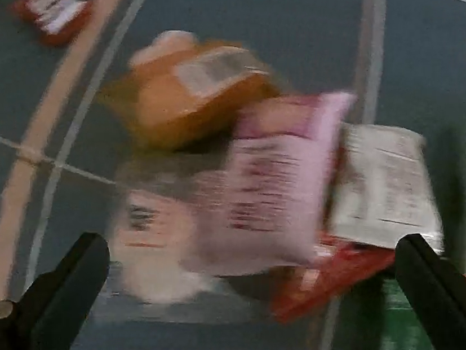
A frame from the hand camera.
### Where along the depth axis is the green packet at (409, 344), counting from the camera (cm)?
It's about 14 centimeters away.

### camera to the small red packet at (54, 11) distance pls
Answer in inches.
10 inches.

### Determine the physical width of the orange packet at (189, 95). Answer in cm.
8 centimeters

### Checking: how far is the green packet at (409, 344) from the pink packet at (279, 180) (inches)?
It's about 5 inches.

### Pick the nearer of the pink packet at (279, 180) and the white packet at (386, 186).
The pink packet, I think.

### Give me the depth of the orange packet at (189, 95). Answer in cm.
18 centimeters, roughly.

